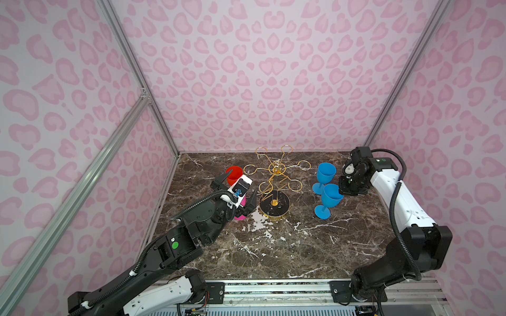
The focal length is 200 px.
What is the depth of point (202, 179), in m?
1.106
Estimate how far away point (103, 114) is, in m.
0.712
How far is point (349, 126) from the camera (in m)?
1.129
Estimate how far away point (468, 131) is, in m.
0.660
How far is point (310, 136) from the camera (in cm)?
118.5
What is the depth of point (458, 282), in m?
0.693
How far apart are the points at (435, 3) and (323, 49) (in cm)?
39.8
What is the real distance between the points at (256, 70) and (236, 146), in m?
0.479
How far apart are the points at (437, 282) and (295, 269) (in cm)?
55.0
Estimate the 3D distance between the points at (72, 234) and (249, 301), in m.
0.624
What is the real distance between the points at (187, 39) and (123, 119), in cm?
42.0
